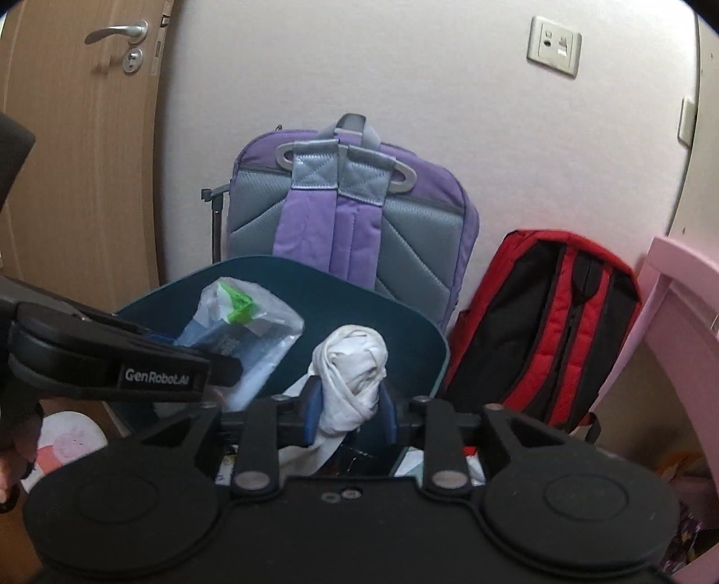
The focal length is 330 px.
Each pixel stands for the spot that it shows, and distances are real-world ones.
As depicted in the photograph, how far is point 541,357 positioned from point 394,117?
0.427m

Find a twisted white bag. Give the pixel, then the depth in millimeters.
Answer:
(355, 373), 128 millimeters

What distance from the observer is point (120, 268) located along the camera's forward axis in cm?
64.2

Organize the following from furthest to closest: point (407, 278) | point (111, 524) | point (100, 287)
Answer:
1. point (100, 287)
2. point (407, 278)
3. point (111, 524)

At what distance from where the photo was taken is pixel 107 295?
0.687 meters

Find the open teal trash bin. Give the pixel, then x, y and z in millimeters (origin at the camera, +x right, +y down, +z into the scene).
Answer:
[414,346], at (51, 37, 289)

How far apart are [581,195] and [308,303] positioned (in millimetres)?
441

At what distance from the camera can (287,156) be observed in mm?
332

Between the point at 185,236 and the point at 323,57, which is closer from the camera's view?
the point at 323,57

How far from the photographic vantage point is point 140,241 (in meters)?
0.603

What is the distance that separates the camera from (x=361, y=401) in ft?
0.411

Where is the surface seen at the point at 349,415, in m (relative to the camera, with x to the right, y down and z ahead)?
(-0.002, 0.043, 0.124)

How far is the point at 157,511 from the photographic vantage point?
0.135 ft

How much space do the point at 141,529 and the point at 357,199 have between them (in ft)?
1.058

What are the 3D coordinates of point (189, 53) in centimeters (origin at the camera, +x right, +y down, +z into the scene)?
(-34.5, -52.2, 48.0)

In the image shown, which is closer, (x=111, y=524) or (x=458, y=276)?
(x=111, y=524)

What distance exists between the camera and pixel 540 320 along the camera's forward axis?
1.426 ft

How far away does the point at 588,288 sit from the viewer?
0.399 metres

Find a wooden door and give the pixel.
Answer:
[81, 157]

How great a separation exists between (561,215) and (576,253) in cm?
7.5
